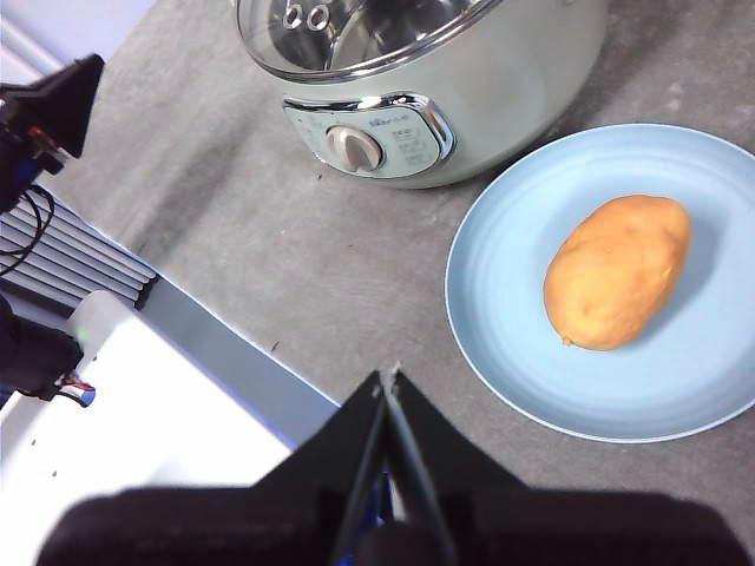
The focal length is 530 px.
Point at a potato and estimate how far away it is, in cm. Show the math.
Location: (618, 270)
Opposite edges: (560, 337), (676, 200)
Apparent span = √((676 - 560)² + (337 - 200)²) = 180 px
Actual span ≈ 9.4 cm
Distance = focal length · actual span / apparent span = 530 · 9.4 / 180 = 27.7 cm
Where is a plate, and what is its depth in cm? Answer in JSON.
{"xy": [496, 318], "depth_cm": 34.8}
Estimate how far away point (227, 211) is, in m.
0.515
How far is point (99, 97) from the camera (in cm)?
72.0
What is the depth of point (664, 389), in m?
0.290
